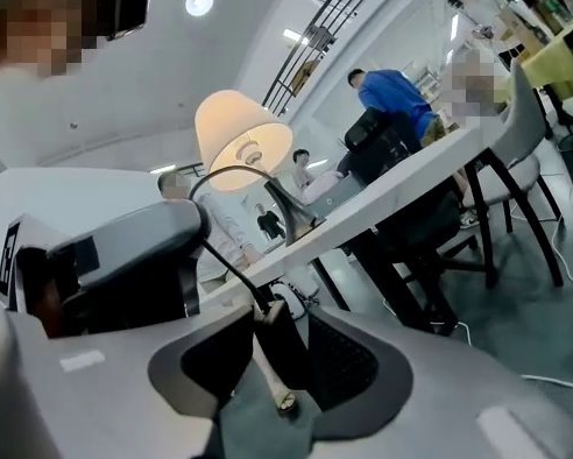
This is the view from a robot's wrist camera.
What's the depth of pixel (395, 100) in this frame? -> 0.85 meters.
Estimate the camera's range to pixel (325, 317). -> 0.09 meters.
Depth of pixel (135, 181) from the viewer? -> 1.94 meters.
